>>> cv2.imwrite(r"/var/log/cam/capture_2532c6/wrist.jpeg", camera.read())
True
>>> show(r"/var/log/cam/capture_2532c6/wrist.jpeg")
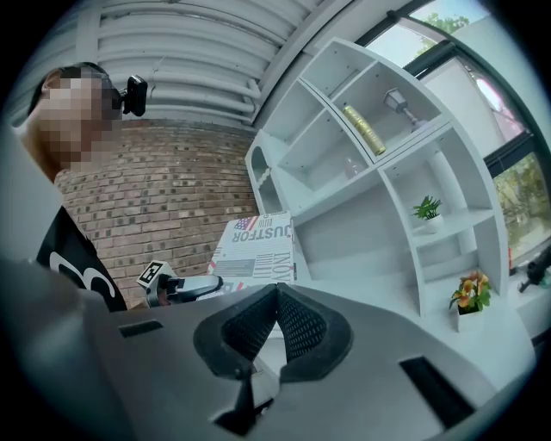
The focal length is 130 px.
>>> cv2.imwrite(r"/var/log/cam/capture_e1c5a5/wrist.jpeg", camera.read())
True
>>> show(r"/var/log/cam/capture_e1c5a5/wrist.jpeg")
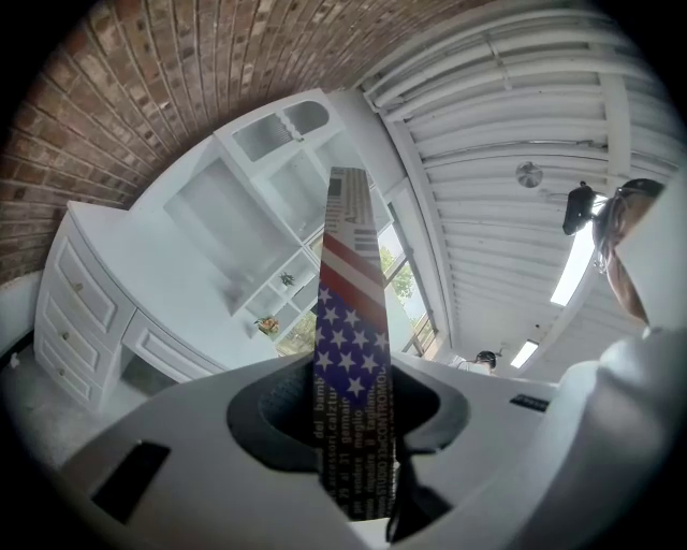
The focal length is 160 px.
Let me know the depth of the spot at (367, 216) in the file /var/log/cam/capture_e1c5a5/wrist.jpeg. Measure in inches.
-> 5 in.
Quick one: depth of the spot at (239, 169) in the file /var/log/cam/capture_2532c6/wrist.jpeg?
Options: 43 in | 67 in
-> 43 in
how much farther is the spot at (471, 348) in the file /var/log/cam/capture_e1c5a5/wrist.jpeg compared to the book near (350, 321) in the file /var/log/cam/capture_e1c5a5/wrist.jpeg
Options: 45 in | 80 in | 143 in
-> 143 in
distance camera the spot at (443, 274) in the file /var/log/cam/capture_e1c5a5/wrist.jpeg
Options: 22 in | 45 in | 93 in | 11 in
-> 93 in
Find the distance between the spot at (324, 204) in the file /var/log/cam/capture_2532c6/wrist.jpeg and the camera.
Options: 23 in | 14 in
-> 23 in
